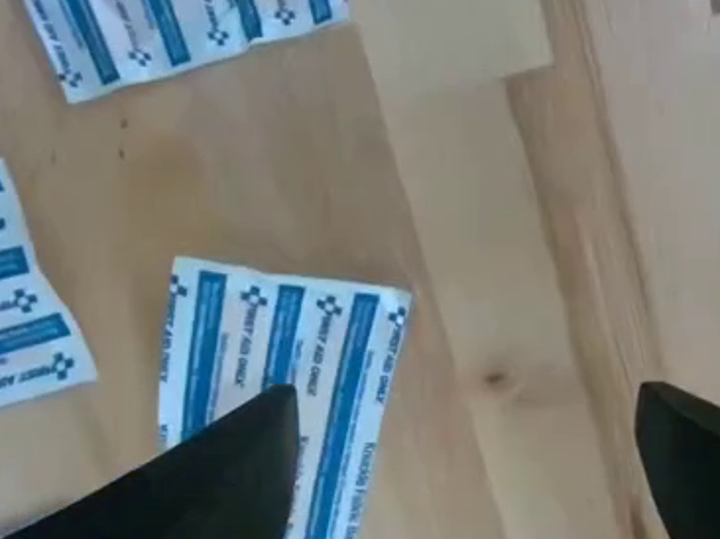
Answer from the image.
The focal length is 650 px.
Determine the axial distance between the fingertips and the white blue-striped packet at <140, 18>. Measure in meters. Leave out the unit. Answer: 0.053
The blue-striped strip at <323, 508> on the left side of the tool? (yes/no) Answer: Yes
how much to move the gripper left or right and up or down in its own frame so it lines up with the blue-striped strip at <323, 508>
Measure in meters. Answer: left 0.037 and down 0.052
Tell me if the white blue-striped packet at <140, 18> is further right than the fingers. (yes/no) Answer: No
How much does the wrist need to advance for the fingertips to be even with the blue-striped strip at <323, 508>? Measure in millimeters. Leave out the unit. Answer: 45
